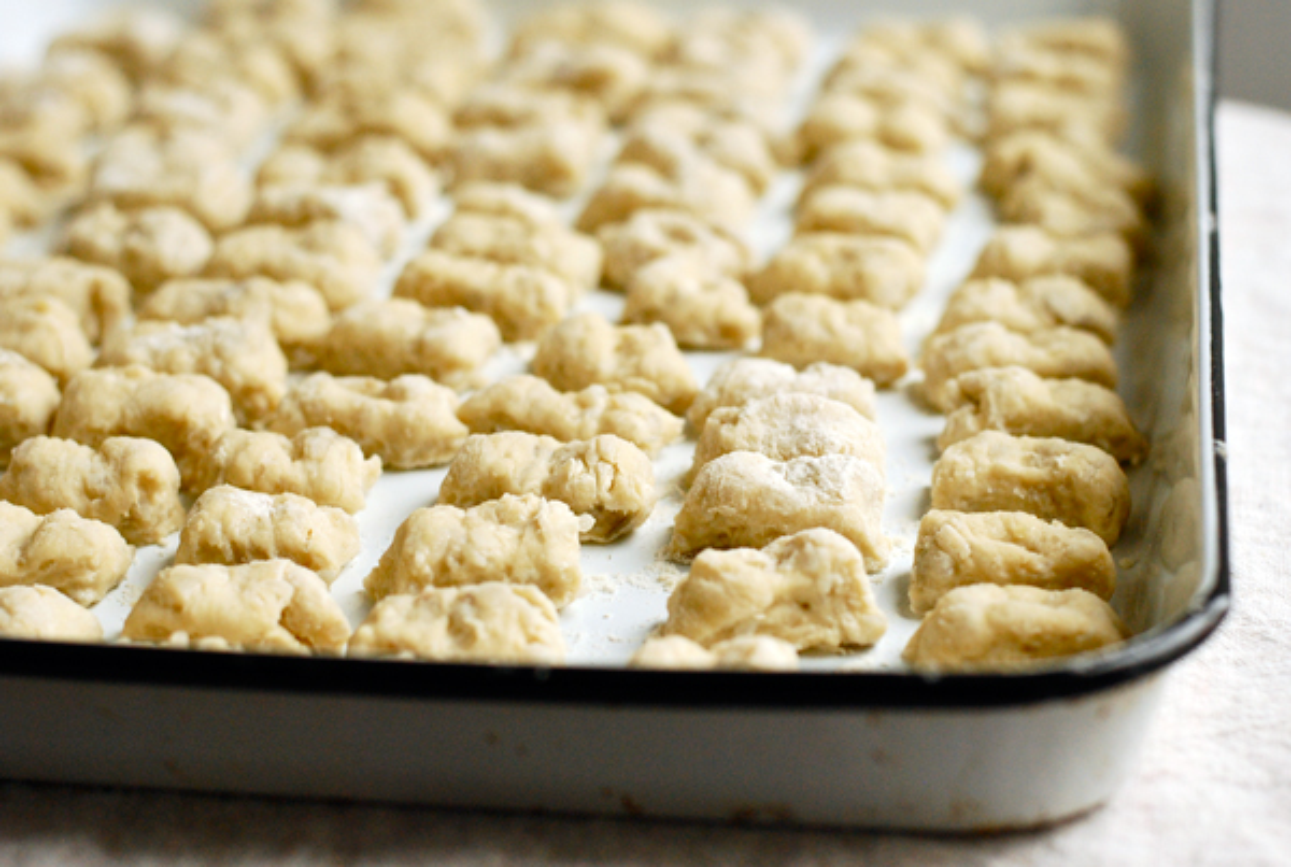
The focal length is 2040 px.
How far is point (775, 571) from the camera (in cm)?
29.6
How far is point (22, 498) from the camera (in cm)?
32.4
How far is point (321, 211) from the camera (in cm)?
40.4
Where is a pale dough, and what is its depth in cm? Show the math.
Position in the image: (239, 609)
Opposite edges: (134, 607), (343, 614)
Span in the image = √((343 − 134)² + (614 − 607)²) = 209 px
True span ≈ 3.0 cm
Distance from the camera = focal length × true span / span in the image = 2040 × 3.0 / 209 = 29.3 cm
